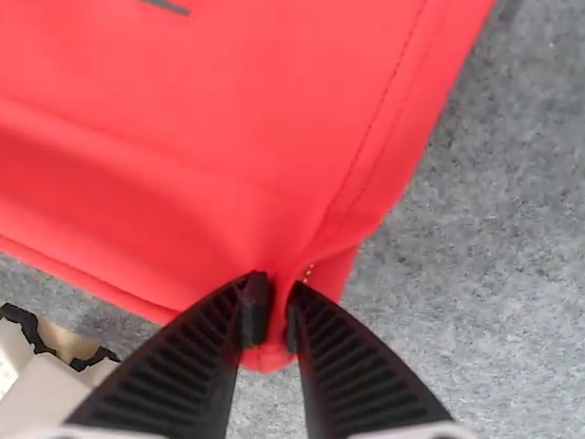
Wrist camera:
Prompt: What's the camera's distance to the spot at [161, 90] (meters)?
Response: Approx. 0.163m

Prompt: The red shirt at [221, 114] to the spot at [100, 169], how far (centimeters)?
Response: Approx. 5.3cm

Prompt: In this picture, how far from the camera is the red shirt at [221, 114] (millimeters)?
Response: Approx. 162mm

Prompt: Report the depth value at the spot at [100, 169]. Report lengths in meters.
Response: Approx. 0.179m

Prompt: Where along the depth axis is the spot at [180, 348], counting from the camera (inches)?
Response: Approx. 3.9in

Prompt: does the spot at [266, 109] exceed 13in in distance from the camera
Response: Nope

